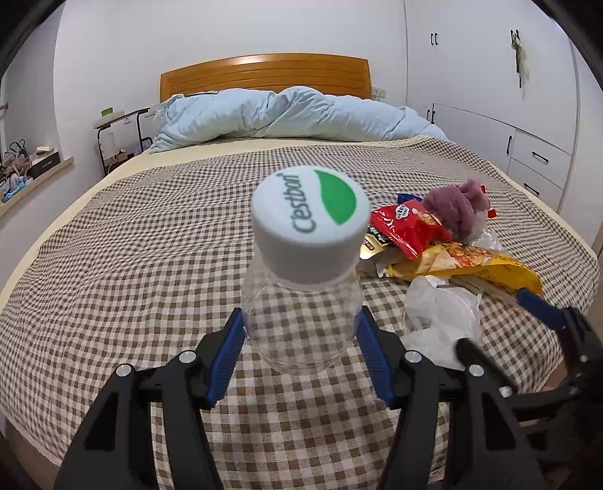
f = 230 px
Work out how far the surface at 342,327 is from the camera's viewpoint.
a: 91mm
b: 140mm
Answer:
a
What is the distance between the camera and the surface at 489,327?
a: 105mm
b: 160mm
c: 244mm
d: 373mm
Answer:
b
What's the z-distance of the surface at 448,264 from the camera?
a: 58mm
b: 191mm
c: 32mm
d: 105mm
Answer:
b
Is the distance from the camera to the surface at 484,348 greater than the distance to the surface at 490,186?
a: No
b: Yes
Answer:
a
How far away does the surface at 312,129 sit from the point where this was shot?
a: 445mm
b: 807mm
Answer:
b
